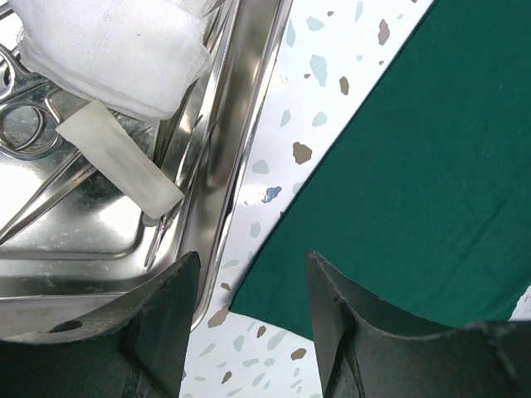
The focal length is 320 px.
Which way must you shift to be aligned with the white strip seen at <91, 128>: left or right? Left.
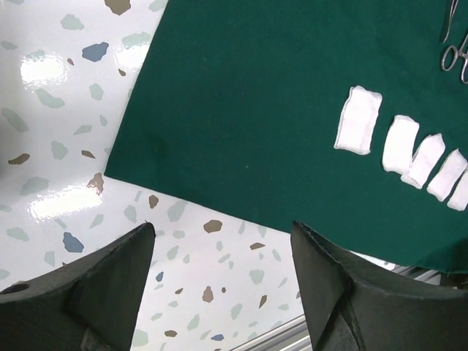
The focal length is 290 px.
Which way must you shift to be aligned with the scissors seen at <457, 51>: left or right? Right.
